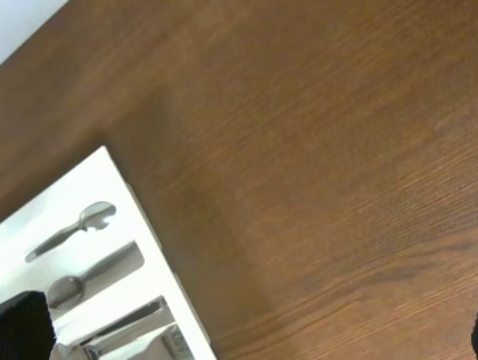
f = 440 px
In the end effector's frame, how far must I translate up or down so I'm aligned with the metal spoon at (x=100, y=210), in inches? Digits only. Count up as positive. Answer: -6.9
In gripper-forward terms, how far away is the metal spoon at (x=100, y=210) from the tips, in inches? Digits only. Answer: 12.7
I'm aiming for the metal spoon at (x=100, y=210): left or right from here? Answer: left
